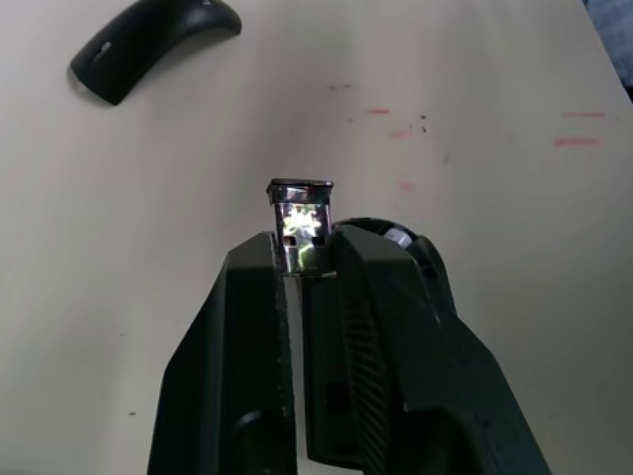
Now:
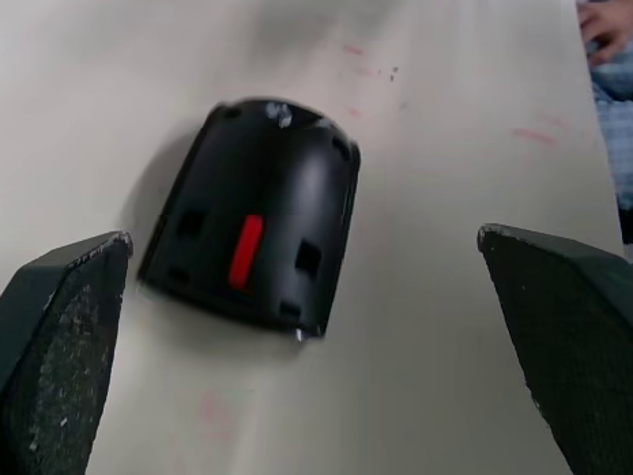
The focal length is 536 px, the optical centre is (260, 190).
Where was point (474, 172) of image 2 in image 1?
[535, 209]
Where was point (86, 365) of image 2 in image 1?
on the gripper
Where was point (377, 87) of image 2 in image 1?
[415, 146]
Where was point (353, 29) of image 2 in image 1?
[367, 85]
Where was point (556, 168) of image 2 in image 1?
[606, 170]
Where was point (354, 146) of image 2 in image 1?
[427, 244]
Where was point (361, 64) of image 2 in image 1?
[390, 125]
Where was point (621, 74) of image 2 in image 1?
out of view
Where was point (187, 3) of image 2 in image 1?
[209, 120]
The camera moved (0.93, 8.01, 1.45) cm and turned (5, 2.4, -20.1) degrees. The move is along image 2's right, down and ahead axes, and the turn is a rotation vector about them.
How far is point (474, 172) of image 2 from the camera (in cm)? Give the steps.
In image 1: (535, 209)
Lens distortion: small
Corrected for the turn = (535, 209) rotated by (-5, -2.4, 20.1) degrees = (480, 344)
Shift in y = 344 − 172 = 172 px
Pixels from centre = 344 − 190 = 154 px
Depth = (focal length × move down − pixels from centre × move ahead) / shift = (536 × 8.01 − 154 × 1.45) / 172 = (4293.36 − 223.3) / 172 = 4070.06 / 172 = 23.7 cm
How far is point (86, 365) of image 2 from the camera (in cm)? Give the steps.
In image 1: it moves with the camera, so can't triangulate
Depth ≈ 7.7 cm
